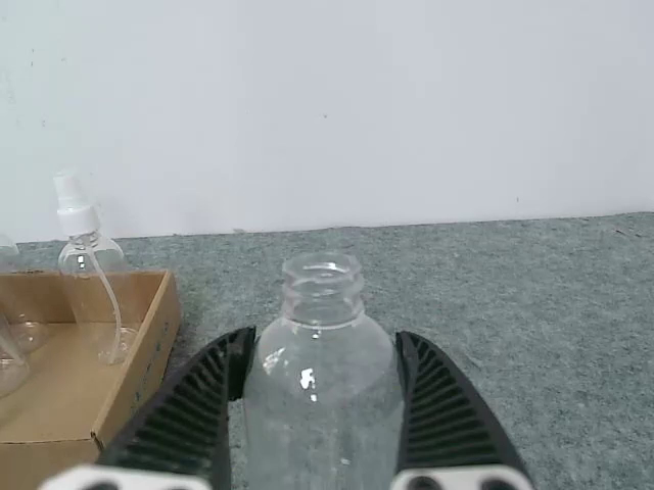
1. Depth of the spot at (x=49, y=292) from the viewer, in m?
roughly 0.366 m
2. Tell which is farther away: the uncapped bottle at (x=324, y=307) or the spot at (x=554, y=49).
the spot at (x=554, y=49)
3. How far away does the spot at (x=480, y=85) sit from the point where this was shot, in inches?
roughly 18.1 in
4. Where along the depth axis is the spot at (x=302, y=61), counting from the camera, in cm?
roughly 43.1 cm
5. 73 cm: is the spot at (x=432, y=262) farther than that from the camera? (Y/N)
N
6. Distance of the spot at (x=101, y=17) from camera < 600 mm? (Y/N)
Y
